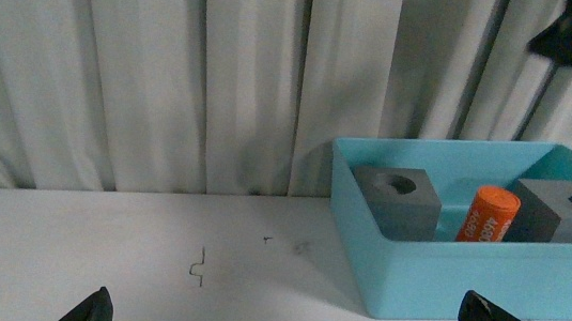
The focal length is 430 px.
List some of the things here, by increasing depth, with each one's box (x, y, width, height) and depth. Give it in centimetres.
1. orange pill bottle: [455, 185, 66, 57]; 43.0 cm
2. gray foam block: [353, 166, 89, 75]; 46.0 cm

